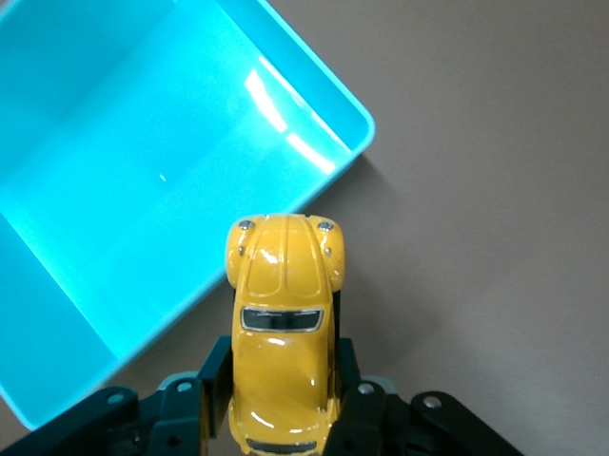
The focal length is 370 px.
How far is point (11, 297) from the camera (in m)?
0.313
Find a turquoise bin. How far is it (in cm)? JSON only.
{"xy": [162, 121], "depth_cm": 34.8}
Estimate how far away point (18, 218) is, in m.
0.366
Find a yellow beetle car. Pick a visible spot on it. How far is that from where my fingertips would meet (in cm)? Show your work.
Where the fingertips would meet: at (284, 371), depth ~ 16.4 cm
Yellow beetle car: at (284, 258), depth ~ 14.1 cm
Ahead = object depth - fingertip depth = 14.1 - 16.4 = -2.3 cm
Right of the fingertips ~ 0.1 cm
Down from the fingertips ~ -5.2 cm
Distance = sqrt(ahead**2 + right**2 + down**2) = sqrt((-2.3)**2 + 0.1**2 + (-5.2)**2) = 5.7 cm
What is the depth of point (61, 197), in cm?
36.1
